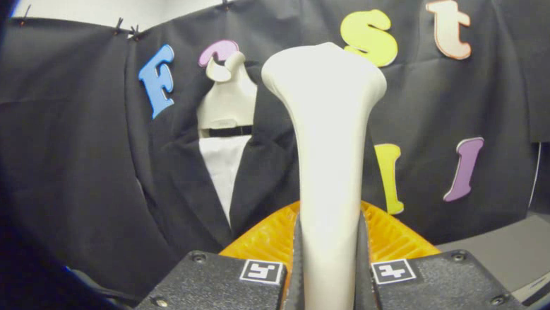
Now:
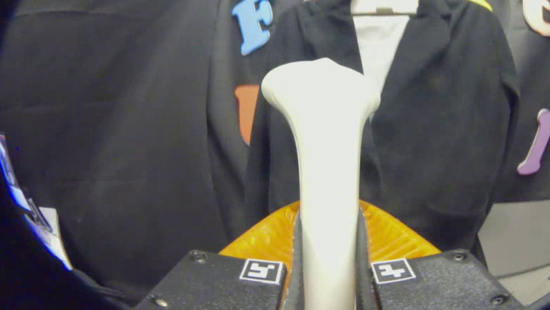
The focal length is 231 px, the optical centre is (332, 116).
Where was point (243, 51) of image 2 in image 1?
[154, 119]
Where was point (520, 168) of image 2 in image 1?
[446, 197]
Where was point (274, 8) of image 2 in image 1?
[173, 72]
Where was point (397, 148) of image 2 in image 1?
hidden
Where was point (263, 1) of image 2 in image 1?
[163, 65]
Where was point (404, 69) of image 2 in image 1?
[239, 201]
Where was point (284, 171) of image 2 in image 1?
hidden
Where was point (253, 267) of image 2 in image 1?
on the gripper
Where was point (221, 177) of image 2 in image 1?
[168, 234]
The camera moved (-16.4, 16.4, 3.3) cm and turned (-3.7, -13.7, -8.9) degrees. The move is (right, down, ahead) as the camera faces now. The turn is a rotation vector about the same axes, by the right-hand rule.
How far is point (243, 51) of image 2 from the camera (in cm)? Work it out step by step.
In image 1: (154, 119)
Lens distortion: too large to triangulate
Depth ≈ 87.8 cm
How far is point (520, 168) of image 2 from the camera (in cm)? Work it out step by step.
In image 1: (446, 197)
Lens distortion: too large to triangulate
Depth ≈ 64.5 cm
